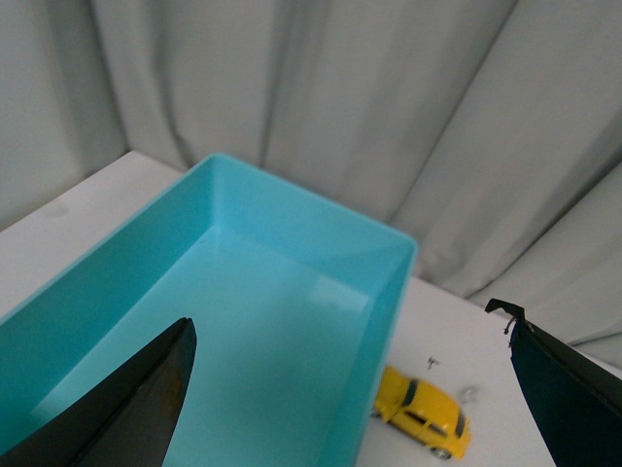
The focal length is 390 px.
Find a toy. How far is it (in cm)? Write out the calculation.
Pixel: (411, 404)
Edge pixels: (409, 435), (439, 389)
Apparent span = √((439 − 409)² + (435 − 389)²) = 55 px
True span ≈ 4.9 cm
Distance from the camera = focal length × true span / apparent span = 390 × 4.9 / 55 = 34.7 cm
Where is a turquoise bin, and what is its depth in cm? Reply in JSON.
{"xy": [288, 281], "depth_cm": 44.8}
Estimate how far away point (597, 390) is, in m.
0.072
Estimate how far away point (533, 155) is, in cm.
32.6
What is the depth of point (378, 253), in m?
0.413
